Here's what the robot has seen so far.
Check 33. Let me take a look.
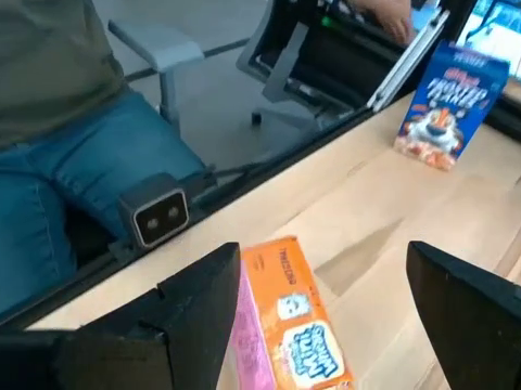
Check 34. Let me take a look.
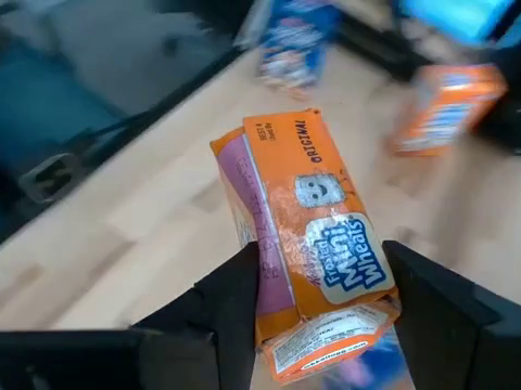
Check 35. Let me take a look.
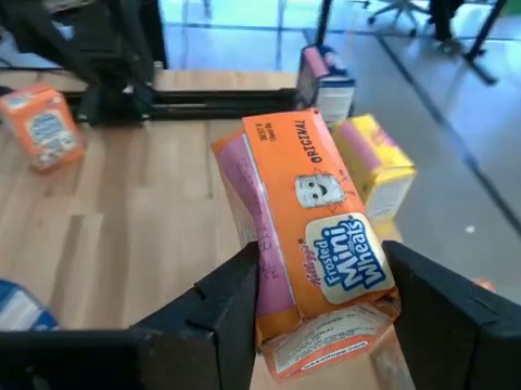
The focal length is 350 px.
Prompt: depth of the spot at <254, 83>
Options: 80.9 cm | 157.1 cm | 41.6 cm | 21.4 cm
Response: 80.9 cm

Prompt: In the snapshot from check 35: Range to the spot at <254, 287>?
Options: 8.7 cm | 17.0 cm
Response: 8.7 cm

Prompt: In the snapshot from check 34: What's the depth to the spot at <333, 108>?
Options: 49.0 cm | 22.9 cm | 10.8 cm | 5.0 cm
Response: 49.0 cm

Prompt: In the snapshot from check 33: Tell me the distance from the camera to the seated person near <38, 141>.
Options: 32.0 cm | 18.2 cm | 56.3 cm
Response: 56.3 cm

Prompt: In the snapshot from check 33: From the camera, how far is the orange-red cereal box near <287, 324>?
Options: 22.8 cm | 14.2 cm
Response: 14.2 cm

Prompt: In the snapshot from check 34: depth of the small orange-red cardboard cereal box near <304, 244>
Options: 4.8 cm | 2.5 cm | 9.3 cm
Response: 9.3 cm

